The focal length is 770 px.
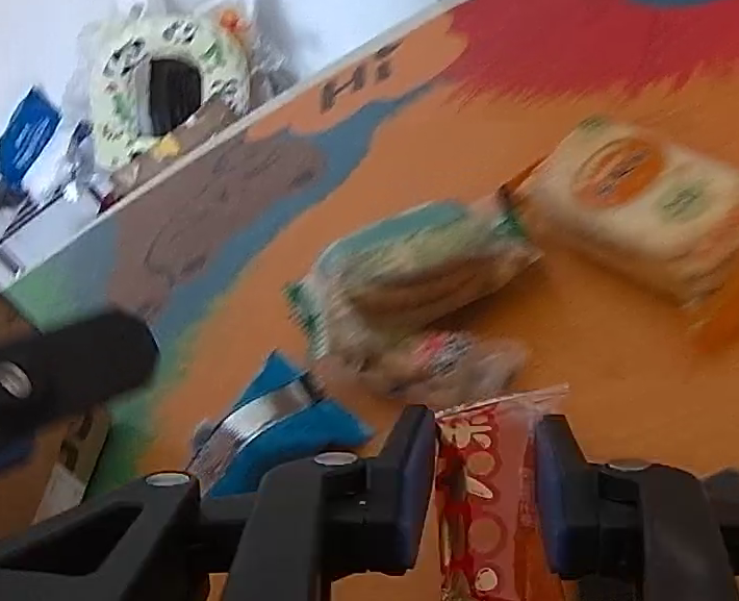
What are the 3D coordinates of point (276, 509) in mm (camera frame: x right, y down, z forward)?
(-11, 24, 88)

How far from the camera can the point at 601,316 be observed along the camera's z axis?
21.3cm

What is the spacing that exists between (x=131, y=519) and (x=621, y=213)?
15.7cm

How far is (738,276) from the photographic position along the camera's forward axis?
0.176m

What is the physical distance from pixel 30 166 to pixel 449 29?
181.5cm

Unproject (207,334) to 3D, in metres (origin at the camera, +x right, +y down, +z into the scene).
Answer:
(-0.071, 0.015, 0.338)

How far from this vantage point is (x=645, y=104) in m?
0.269

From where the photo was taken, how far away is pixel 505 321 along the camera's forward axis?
0.235m

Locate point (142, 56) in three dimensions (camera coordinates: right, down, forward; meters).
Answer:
(-0.488, -0.497, 1.533)

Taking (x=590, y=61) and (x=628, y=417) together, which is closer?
(x=628, y=417)

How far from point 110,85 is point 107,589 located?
1652 mm

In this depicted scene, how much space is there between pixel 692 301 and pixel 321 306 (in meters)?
0.111

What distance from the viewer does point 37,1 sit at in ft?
5.825

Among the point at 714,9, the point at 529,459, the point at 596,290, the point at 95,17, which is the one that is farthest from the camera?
the point at 95,17

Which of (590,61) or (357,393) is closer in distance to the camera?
(357,393)

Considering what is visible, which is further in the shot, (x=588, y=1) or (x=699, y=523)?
(x=588, y=1)

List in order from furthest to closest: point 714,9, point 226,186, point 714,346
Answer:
point 226,186, point 714,9, point 714,346

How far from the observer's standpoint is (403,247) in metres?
0.237

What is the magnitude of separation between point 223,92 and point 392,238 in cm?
147.9

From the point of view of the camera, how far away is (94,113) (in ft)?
5.248

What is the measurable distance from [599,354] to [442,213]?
0.075 m

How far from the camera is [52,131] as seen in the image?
1.962 meters

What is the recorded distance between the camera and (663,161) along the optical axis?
20.5cm
